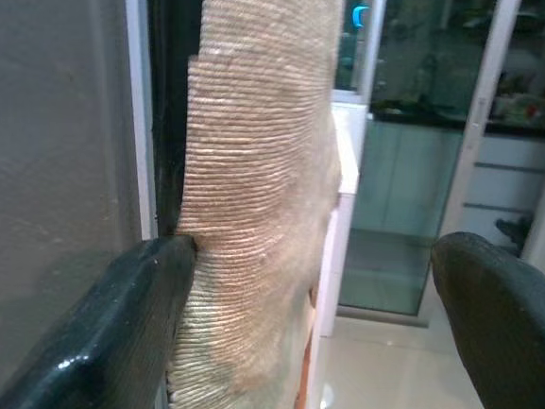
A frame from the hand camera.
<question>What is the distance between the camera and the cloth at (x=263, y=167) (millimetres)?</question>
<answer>Somewhere near 103 millimetres.</answer>
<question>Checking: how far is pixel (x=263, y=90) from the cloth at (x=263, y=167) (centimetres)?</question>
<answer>approx 2.0 centimetres</answer>
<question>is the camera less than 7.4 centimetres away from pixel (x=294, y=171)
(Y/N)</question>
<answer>N.</answer>
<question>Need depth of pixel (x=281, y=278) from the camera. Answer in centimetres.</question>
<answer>13.5 centimetres from the camera.</answer>
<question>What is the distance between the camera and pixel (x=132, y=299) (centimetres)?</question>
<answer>Roughly 6.8 centimetres.</answer>
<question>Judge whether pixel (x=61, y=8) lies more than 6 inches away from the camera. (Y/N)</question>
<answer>N.</answer>
